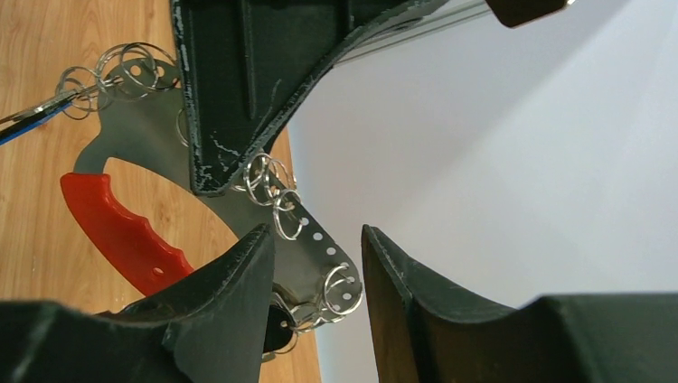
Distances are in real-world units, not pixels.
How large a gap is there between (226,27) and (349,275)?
4.66 inches

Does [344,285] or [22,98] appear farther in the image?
[22,98]

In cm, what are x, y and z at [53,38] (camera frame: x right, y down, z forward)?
(-29.2, -15.7, 37.8)

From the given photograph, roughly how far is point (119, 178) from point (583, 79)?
850mm

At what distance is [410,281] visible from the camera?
0.090m

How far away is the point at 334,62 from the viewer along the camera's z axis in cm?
14.4

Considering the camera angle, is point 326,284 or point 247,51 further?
point 326,284

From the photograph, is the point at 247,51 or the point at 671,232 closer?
the point at 247,51

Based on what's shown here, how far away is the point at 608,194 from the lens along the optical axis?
735 mm

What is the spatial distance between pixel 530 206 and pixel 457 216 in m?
0.136

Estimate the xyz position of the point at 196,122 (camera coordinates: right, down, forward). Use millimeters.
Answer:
(-53, -26, 142)

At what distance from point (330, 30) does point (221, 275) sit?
0.320 feet

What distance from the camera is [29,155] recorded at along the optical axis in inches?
12.96

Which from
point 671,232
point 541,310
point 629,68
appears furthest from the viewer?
point 629,68

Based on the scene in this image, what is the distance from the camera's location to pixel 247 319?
10.0 cm

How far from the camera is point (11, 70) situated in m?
0.331

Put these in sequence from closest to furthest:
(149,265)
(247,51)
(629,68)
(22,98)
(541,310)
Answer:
(541,310)
(247,51)
(149,265)
(22,98)
(629,68)

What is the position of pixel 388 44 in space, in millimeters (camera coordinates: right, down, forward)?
(118, -355, 939)

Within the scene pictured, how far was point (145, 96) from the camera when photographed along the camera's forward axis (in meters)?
0.151

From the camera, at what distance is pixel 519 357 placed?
4.3 cm

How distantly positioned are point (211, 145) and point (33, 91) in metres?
0.319

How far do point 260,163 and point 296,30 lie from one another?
0.055 metres

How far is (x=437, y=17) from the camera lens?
0.889 metres
